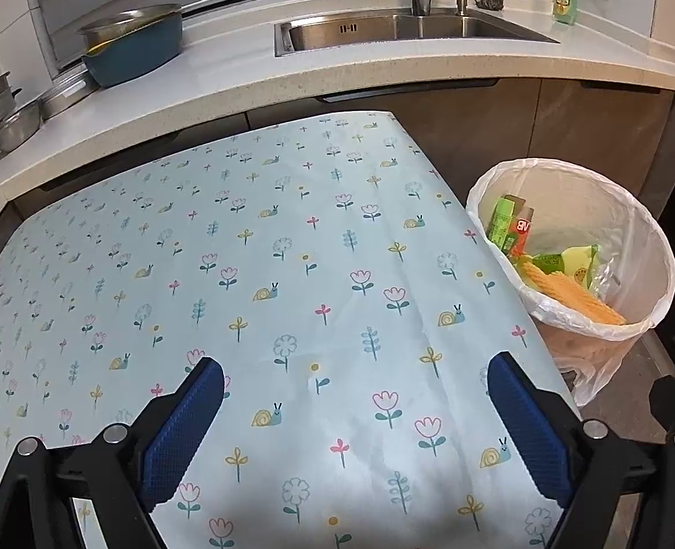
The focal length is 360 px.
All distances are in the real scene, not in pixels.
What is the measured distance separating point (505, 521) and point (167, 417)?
176 mm

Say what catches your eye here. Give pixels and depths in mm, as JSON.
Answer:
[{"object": "kitchen counter", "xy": [352, 71], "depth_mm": 444}, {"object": "steel sink", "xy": [399, 27], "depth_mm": 794}, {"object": "bin", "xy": [659, 251], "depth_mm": 277}, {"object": "flowered tablecloth", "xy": [235, 286], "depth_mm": 281}]

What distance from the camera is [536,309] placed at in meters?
0.250

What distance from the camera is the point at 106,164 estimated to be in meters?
0.466

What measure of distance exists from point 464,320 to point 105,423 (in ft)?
0.899

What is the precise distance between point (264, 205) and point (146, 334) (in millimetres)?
169

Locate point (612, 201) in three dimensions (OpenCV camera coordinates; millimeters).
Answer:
(342, -87, 343)

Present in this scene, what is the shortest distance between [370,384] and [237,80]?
450 mm

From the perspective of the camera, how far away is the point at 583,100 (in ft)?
1.722

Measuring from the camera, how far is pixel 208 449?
0.196m

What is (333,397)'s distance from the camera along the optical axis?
0.211m

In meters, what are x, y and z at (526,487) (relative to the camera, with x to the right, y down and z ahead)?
(0.103, 0.121, 0.153)

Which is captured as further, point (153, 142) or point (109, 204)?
point (153, 142)

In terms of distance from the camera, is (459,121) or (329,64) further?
(459,121)

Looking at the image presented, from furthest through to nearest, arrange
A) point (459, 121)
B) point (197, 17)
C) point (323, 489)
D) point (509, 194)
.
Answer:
point (197, 17) → point (459, 121) → point (509, 194) → point (323, 489)

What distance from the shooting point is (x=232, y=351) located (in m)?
0.242

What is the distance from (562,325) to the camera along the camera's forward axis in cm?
23.7

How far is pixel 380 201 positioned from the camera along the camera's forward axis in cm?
32.6
